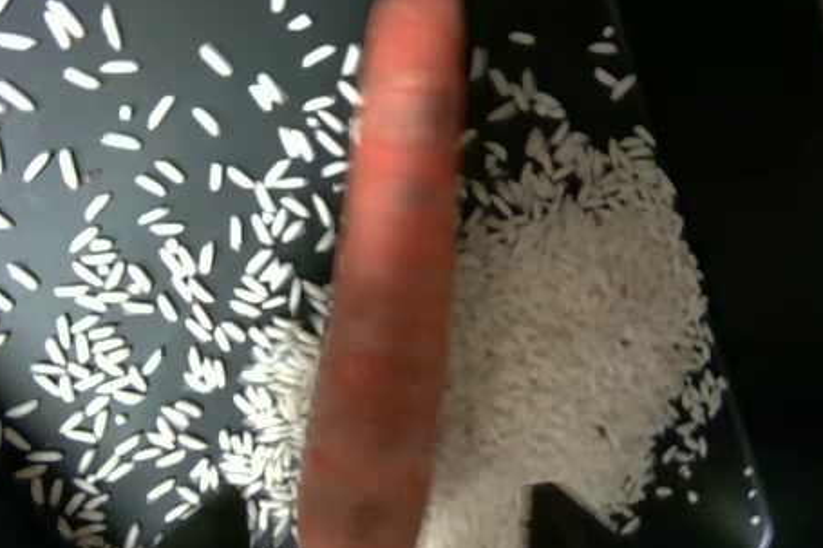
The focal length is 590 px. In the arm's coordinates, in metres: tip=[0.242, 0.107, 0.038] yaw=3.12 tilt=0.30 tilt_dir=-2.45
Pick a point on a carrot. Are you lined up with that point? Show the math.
Carrot: pixel (375, 275)
Going straight down, the gripper lands at: (332, 398)
Offset right in the image ≈ 0.006 m
Offset up in the image ≈ 0.033 m
Image right, in the arm's axes = (cos(yaw), sin(yaw)) = (cos(3.12), sin(3.12)) = (-1.000, 0.022)
Image up, in the arm's axes = (-sin(yaw), cos(yaw)) = (-0.022, -1.000)
Move = offset right × image right + offset up × image up = 0.006 × (-1.000, 0.022) + 0.033 × (-0.022, -1.000) = (-0.007, -0.033) m
Target = tip + move = (0.242, 0.107) + (-0.007, -0.033) = (0.235, 0.074) m
Distance to move = √((-0.007)² + (-0.033)²) = 0.034 m
Lined up (within 0.02 m)? 0.034 ≥ 0.02, so no
